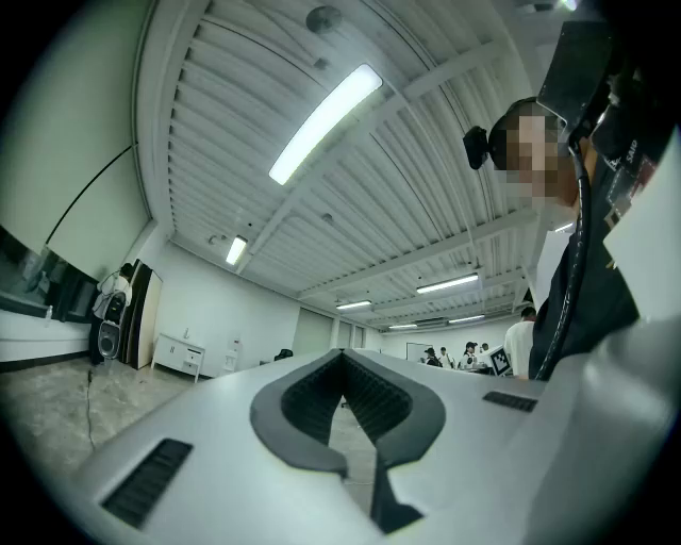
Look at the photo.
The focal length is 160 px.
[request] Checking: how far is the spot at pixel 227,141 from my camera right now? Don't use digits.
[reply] One hundred twenty-seven centimetres
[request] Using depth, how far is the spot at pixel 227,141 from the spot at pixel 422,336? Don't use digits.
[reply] Six hundred ninety-eight centimetres
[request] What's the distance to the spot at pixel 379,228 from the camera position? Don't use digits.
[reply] Two hundred twenty-six centimetres
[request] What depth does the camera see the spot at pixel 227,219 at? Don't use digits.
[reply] Two hundred forty-three centimetres
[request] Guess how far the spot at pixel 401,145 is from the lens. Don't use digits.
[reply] One hundred twenty-six centimetres
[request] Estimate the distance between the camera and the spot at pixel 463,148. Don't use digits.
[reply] One hundred twelve centimetres
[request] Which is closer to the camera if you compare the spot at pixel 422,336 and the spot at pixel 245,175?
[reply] The spot at pixel 245,175
